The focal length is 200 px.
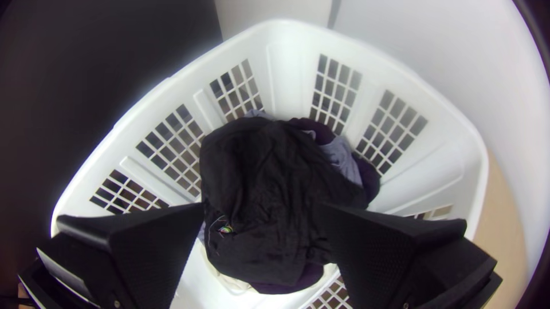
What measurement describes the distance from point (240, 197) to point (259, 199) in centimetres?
2.8

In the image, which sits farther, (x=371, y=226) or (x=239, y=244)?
(x=239, y=244)

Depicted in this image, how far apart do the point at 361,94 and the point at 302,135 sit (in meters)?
0.127

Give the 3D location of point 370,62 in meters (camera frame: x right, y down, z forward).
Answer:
(0.155, -0.136, 0.226)

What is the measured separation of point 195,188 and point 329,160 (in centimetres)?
26.9

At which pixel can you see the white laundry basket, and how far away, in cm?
(287, 34), 29.2 cm

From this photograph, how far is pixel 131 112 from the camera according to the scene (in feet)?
0.767

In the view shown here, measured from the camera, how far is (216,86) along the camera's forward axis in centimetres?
29.9

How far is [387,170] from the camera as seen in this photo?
31.2cm

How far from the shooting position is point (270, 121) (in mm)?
360

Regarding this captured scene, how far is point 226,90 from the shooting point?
313 millimetres

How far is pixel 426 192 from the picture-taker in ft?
0.737

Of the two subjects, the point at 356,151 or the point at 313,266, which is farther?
the point at 356,151

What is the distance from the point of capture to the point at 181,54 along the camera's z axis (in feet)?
2.409

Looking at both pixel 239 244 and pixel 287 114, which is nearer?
pixel 239 244

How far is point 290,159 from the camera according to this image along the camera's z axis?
1.006ft

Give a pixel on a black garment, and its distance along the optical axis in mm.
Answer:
(269, 189), 289 mm

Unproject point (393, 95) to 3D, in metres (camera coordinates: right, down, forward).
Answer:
(0.190, -0.089, 0.226)

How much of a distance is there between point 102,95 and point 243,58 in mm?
645
